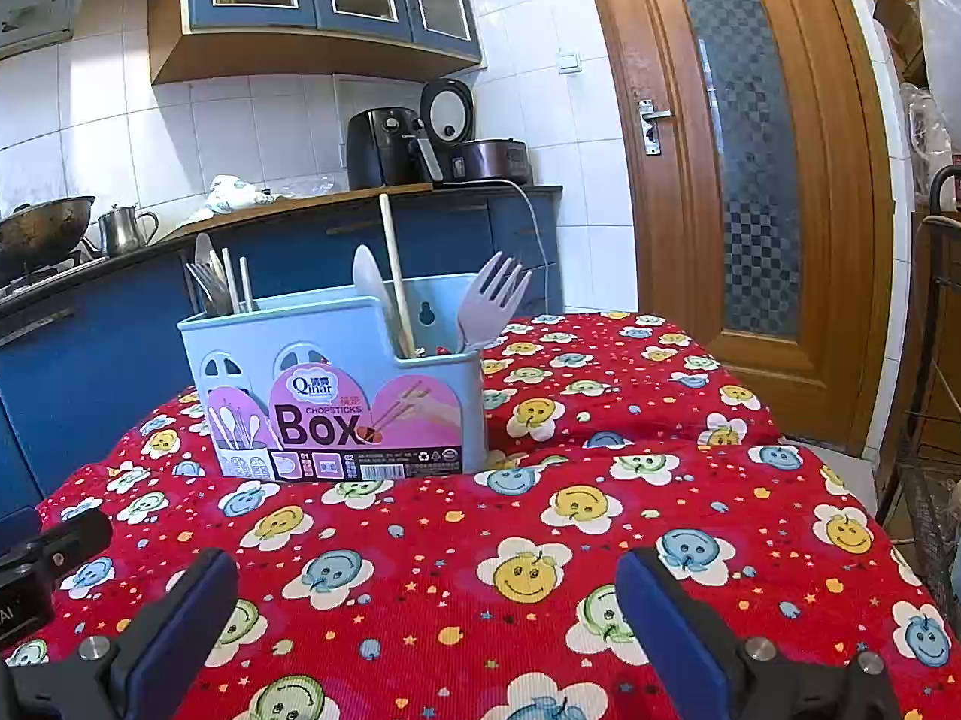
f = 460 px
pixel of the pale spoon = (370, 285)
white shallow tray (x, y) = Not in frame.
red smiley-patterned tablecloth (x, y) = (498, 537)
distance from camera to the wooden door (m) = 0.918
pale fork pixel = (490, 299)
